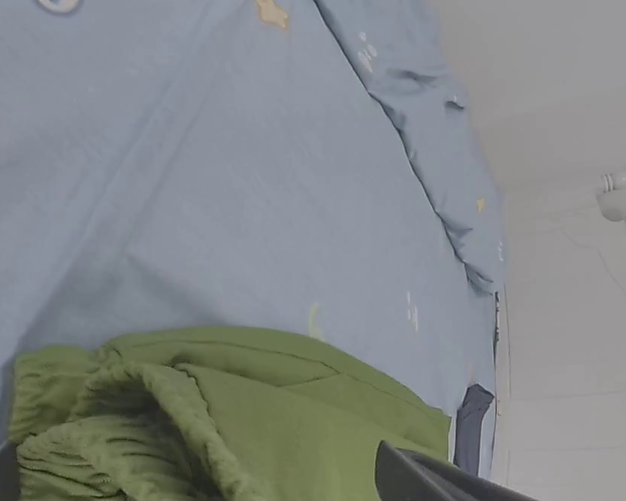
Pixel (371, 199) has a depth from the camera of 35.9 cm.
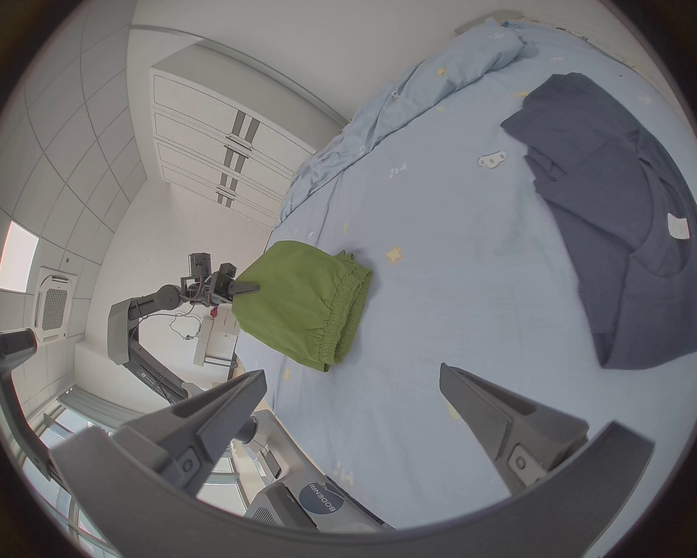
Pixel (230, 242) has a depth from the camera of 232.7 cm.
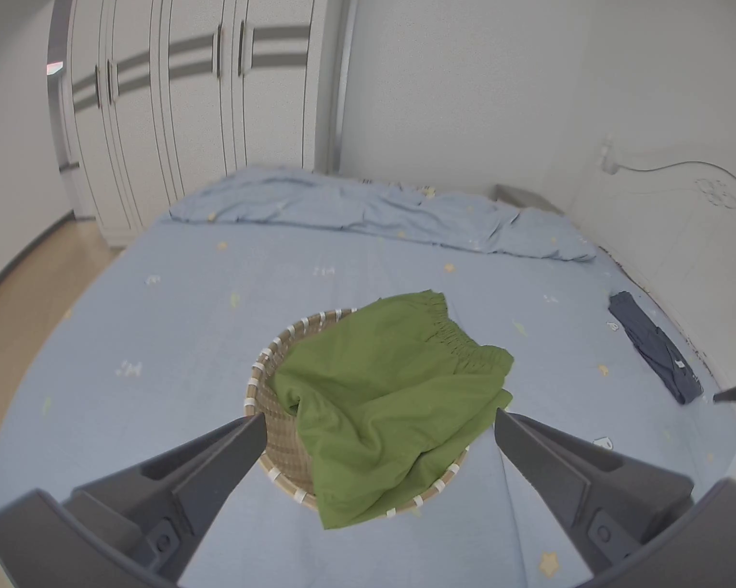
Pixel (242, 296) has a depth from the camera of 47.8 cm.
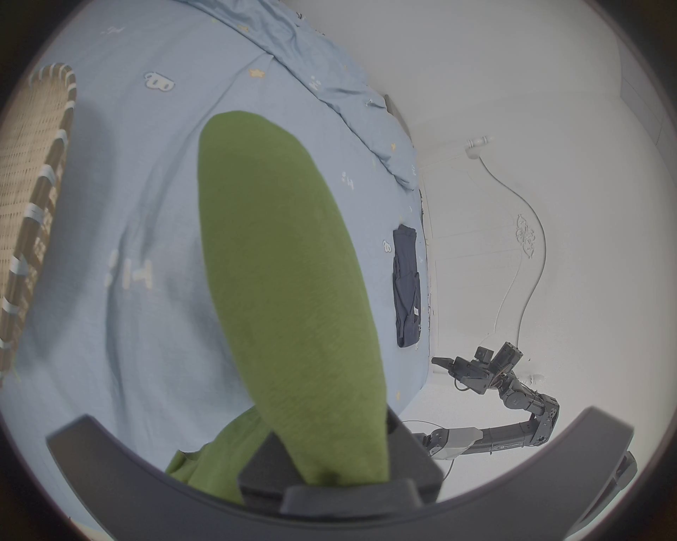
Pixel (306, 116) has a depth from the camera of 31.9 cm.
